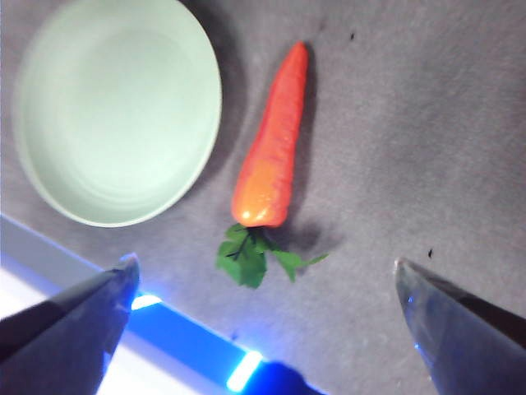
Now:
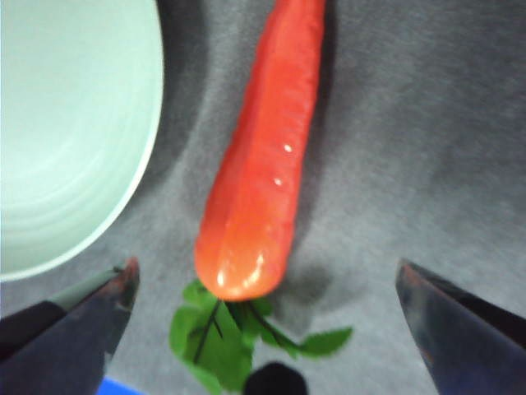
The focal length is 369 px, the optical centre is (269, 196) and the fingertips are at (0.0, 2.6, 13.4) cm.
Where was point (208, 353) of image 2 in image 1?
[237, 265]
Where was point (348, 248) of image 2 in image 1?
[330, 209]
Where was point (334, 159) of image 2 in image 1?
[319, 152]
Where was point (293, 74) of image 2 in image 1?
[287, 99]
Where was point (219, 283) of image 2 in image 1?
[244, 217]
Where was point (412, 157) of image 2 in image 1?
[366, 147]
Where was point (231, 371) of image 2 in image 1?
[251, 278]
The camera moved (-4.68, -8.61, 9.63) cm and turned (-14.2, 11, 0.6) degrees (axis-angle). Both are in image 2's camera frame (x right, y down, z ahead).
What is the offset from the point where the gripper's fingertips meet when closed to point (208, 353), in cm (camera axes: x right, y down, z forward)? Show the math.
Match in image 1: (237, 265)
Lens distortion: small
Without the rotation = (237, 265) rotated by (14.2, -11, -0.6) degrees = (164, 174)
Disparity in y = 174 - 353 = -179 px
Pixels from centre = 174 - 196 = -22 px
Depth = (focal length * move down - pixels from centre * move ahead) / disparity = (369 * (-8.61) - (-22) * 9.63) / (-179) = (-3177.09 - (-211.86)) / (-179) = -2965.23 / (-179) = 16.6 cm
Right of the camera = (x - centre x) * depth / focal length = (208 - 269) * 16.6 / 369 = -2.7 cm
Down from the camera = (y - centre y) * depth / focal length = (353 - 196) * 16.6 / 369 = 7.1 cm
From the fingertips = (right, down, depth) - fingertips = (-2.7, 7.1, 16.6) - (0.0, 2.6, 13.4) = (-2.7, 4.5, 3.2) cm
Between the fingers? no
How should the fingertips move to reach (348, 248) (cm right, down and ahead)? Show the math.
Match in image 1: (330, 209)
Lens distortion: small
Without the rotation = (330, 209) rotated by (14.2, -11, -0.6) degrees = (258, 116)
Disparity in y = 116 - 248 = -132 px
Pixels from centre = 116 - 196 = -80 px
Depth = (focal length * move down - pixels from centre * move ahead) / disparity = (369 * (-8.61) - (-80) * 9.63) / (-132) = (-3177.09 - (-770.4)) / (-132) = -2406.69 / (-132) = 18.2 cm
Right of the camera = (x - centre x) * depth / focal length = (348 - 269) * 18.2 / 369 = 3.9 cm
Down from the camera = (y - centre y) * depth / focal length = (248 - 196) * 18.2 / 369 = 2.6 cm
From the fingertips = (right, down, depth) - fingertips = (3.9, 2.6, 18.2) - (0.0, 2.6, 13.4) = (3.9, 0.0, 4.8) cm
Between the fingers? no
